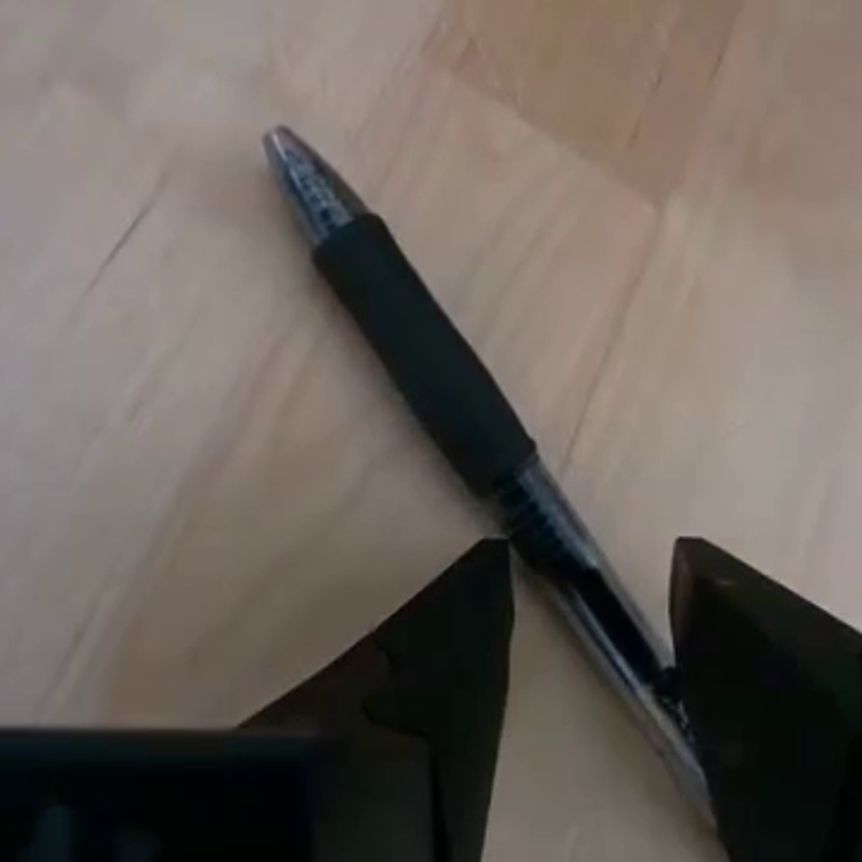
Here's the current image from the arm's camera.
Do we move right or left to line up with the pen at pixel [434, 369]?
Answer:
Going by the photo, left.
